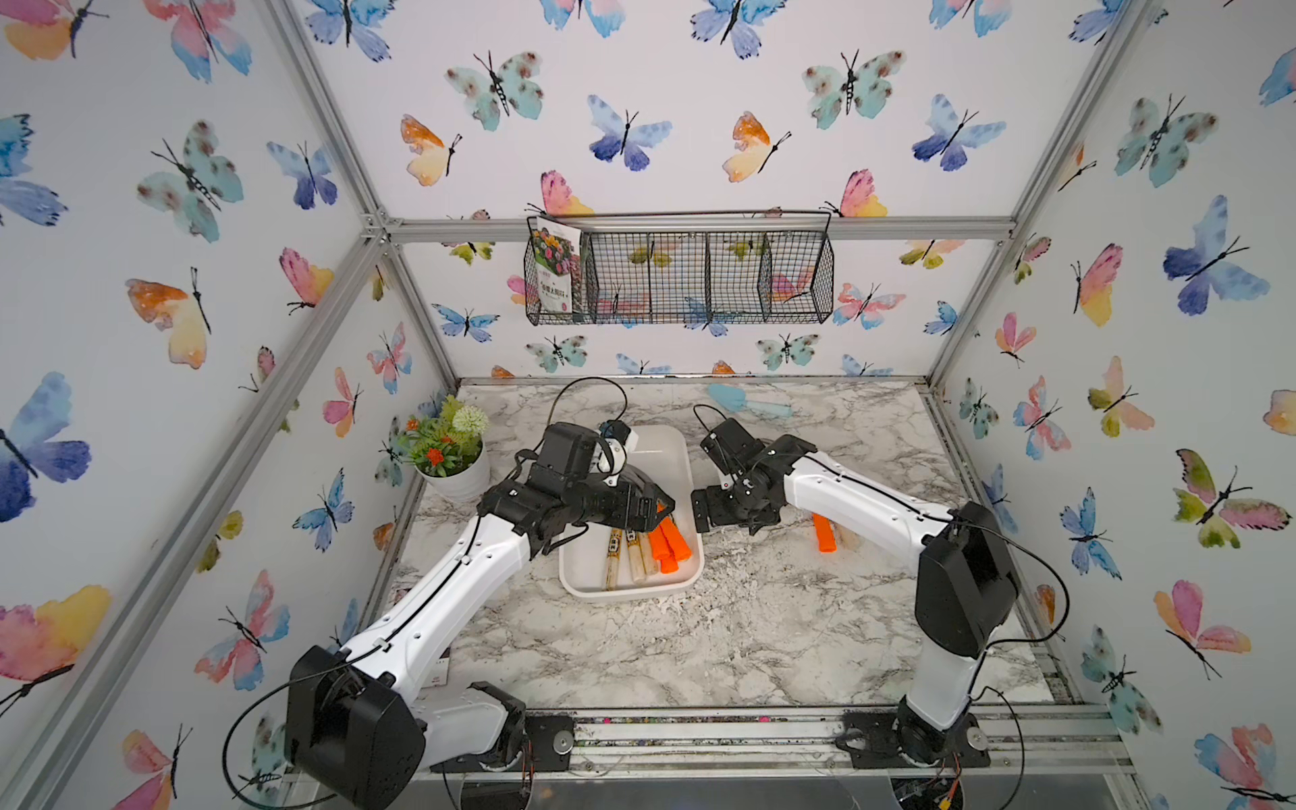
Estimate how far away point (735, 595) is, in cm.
90.2
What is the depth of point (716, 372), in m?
1.274
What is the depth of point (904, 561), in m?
0.518
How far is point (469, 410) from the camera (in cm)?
95.3
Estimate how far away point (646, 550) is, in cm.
93.3
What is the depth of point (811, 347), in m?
1.223
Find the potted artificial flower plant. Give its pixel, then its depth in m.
(448, 453), 0.916 m
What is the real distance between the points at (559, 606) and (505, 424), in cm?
45.5
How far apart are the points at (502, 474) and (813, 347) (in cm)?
77.1
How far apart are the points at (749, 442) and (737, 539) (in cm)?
32.8
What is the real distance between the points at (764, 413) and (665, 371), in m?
0.276
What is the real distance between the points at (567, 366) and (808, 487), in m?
0.814
